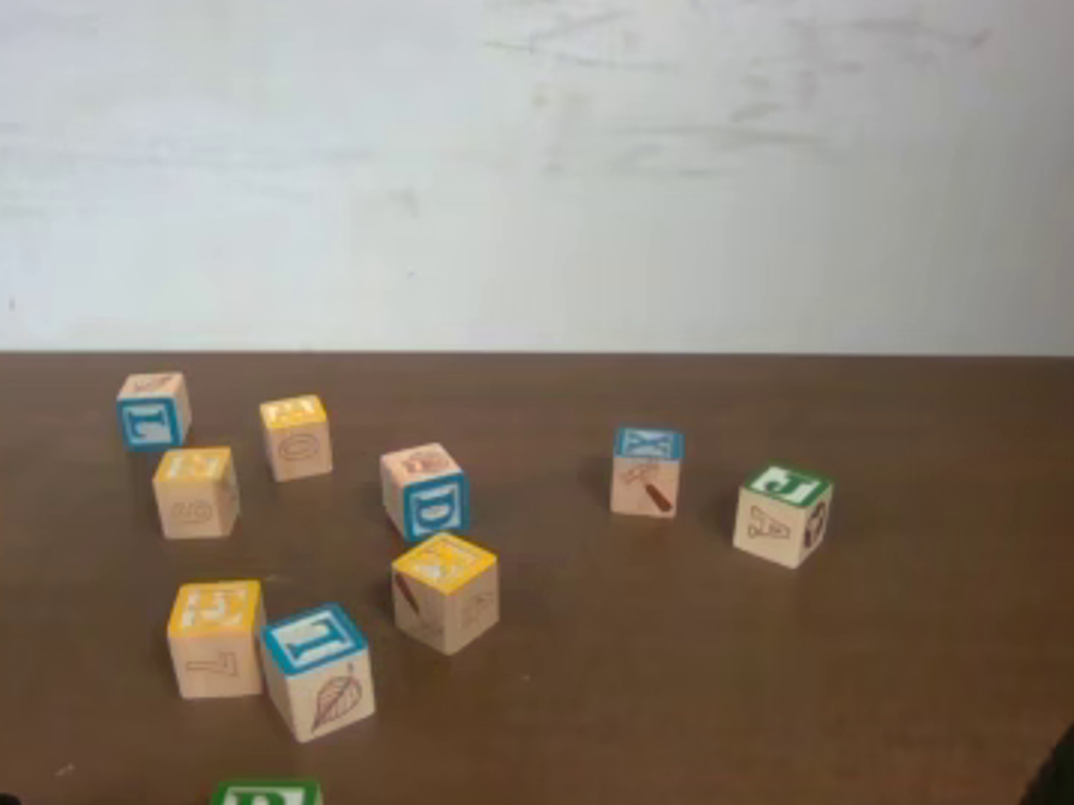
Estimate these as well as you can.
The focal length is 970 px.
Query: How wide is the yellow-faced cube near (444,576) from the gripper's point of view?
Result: approximately 3.9 centimeters
